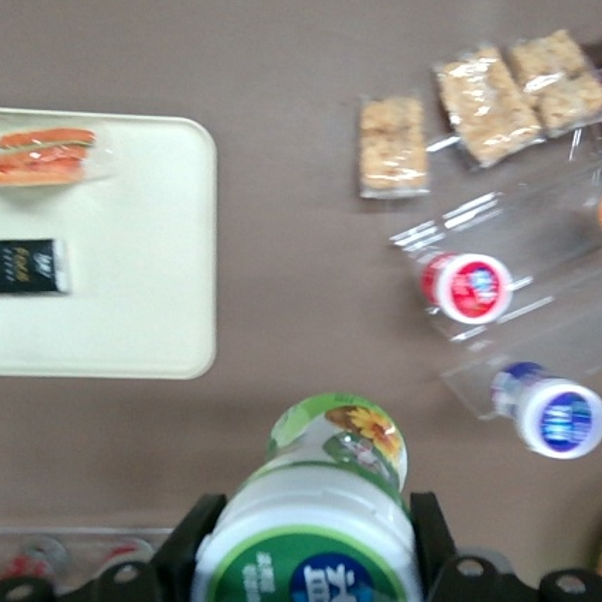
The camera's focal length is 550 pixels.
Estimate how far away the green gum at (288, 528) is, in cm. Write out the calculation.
Actual span ~ 4.5 cm
Edge pixels: (211, 528), (413, 528)
Span in the image = 413 - 211 = 202 px
Depth = focal length * actual span / span in the image = 550 * 4.5 / 202 = 12.3 cm
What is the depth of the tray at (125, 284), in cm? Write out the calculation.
Actual span ~ 26.9 cm
Edge pixels: (53, 377), (58, 111)
Span in the image = sqrt((58 - 53)**2 + (377 - 111)**2) = 266 px
Depth = focal length * actual span / span in the image = 550 * 26.9 / 266 = 55.6 cm
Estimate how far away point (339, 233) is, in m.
0.574
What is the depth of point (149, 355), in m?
0.575
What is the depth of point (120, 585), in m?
0.101
